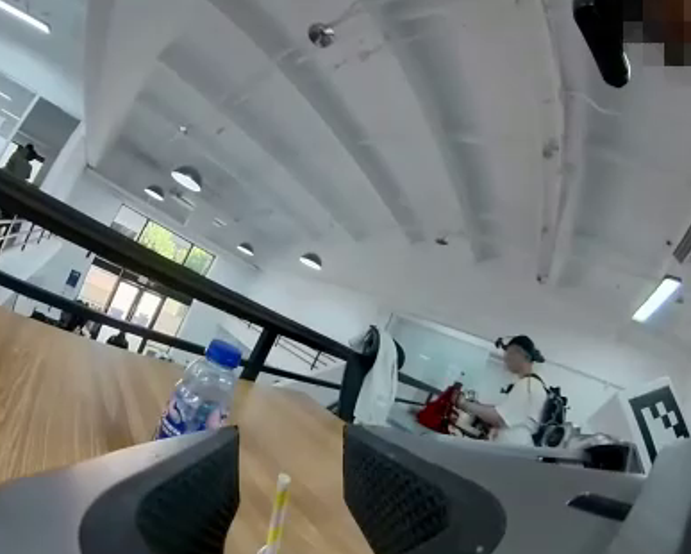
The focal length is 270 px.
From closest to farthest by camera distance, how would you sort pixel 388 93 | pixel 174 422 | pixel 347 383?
pixel 174 422
pixel 347 383
pixel 388 93

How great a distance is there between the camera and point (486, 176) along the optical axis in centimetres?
349.1

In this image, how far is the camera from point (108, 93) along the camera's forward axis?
2277 millimetres

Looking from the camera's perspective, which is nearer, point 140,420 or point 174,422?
point 174,422

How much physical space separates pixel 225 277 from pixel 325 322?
3207 millimetres

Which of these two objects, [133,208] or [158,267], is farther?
[133,208]

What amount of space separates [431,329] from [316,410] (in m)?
5.325

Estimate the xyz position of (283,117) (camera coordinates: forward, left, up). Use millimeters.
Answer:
(3859, 892, 2526)

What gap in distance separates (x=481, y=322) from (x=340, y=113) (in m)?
4.390

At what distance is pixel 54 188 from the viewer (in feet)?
9.867

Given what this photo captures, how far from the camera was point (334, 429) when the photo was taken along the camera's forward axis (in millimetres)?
833

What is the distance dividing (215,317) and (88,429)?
22.192 feet

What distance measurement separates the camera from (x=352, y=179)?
15.847ft

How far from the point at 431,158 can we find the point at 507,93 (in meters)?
1.485

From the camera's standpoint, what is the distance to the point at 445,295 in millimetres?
5508

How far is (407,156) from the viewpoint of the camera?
3.920 meters

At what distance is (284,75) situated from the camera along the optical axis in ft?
9.741

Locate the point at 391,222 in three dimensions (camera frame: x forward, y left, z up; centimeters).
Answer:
(569.5, -97.9, 114.0)

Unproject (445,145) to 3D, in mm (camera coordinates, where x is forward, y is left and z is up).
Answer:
(3196, -1262, 1615)

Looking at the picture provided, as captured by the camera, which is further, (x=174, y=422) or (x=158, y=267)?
(x=158, y=267)

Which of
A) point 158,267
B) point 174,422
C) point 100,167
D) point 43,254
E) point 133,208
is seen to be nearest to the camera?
point 174,422

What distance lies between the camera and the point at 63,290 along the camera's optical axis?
14.949 feet

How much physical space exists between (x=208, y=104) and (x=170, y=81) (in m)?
0.740
